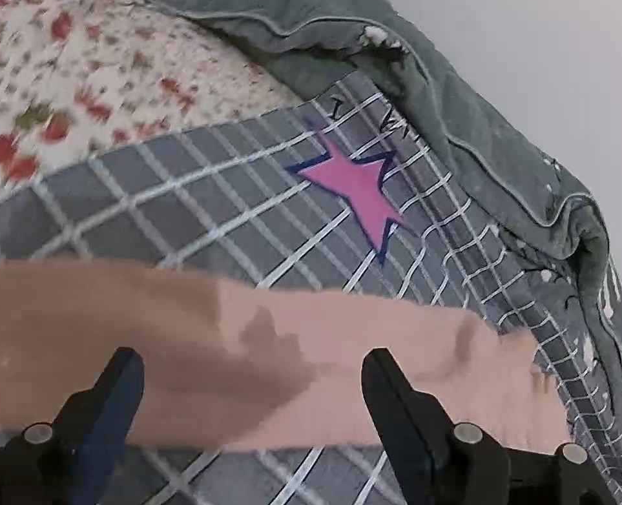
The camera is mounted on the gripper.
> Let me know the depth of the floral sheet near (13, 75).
about 0.196 m
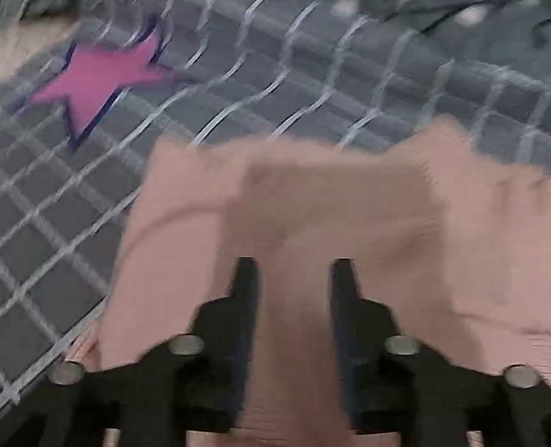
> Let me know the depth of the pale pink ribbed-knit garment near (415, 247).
about 0.199 m
